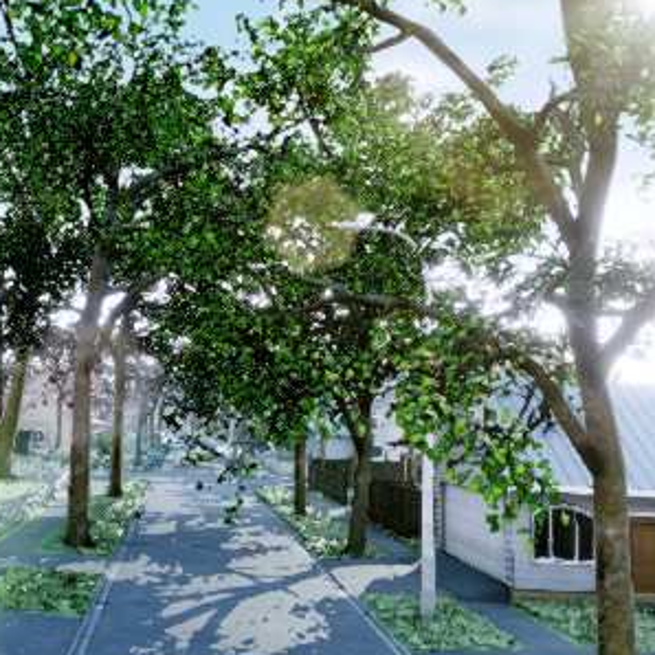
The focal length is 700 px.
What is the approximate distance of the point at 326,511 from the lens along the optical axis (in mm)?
39034

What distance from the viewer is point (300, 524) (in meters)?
33.4

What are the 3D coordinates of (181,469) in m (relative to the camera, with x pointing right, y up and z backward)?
(-13.59, -12.76, -63.02)

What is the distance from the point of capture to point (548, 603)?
21020mm

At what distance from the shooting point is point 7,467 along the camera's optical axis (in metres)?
42.9

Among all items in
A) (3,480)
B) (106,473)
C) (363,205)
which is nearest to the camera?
(363,205)

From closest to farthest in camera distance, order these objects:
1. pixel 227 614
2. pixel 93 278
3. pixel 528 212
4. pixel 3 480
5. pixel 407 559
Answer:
pixel 528 212, pixel 227 614, pixel 93 278, pixel 407 559, pixel 3 480

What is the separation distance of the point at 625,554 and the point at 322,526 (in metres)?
23.2

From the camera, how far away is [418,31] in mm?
10010

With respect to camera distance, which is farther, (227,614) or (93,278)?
(93,278)

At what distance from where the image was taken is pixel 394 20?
982cm

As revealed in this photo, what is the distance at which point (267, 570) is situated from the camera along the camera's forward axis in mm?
23233

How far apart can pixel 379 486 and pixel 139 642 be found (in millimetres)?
21187

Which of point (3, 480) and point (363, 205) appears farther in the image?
point (3, 480)

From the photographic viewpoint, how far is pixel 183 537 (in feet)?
92.0

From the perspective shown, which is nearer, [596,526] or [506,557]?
[596,526]

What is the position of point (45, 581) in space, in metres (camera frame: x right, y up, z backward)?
(-7.64, -6.80, -18.23)

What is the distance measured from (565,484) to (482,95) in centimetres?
1398

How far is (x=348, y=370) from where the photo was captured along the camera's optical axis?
30.4 feet

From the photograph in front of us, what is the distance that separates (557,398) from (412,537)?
2095cm

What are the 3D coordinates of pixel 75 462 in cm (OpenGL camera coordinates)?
(-908, -482, -2425)

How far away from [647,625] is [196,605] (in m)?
11.2

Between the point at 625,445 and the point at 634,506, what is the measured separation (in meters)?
1.93
